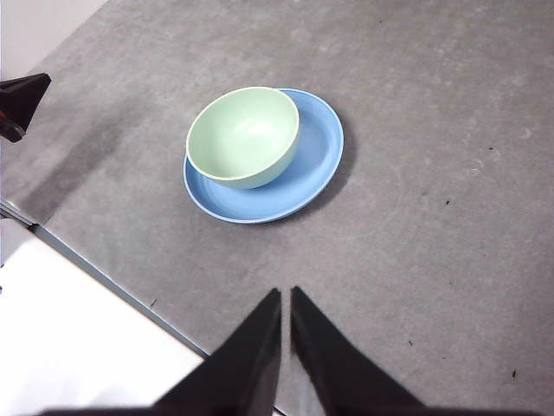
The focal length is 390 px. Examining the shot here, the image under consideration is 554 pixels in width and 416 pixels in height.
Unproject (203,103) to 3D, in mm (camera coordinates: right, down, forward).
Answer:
(-117, -151, 571)

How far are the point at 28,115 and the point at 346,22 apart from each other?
445 millimetres

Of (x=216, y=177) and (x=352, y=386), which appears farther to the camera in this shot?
(x=216, y=177)

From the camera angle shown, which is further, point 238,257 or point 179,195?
point 179,195

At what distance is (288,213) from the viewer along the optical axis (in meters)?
0.419

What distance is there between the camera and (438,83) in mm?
482

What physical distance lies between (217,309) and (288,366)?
0.094m

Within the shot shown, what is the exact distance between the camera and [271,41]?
0.604 m

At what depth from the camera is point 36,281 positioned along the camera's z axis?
1.572ft

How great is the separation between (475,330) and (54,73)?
0.772 metres

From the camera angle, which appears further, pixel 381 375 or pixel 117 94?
pixel 117 94

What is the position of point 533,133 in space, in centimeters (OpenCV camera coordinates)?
(26.5, -7.8, 41.7)

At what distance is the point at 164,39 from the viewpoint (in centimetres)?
67.7

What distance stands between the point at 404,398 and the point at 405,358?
0.301m

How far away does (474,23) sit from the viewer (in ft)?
1.697

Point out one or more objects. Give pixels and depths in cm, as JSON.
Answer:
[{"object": "plate", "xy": [316, 165], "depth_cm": 45.6}, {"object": "bowl", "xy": [243, 135], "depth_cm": 49.2}]

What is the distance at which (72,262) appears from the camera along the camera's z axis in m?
0.483

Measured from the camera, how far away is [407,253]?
15.15 inches
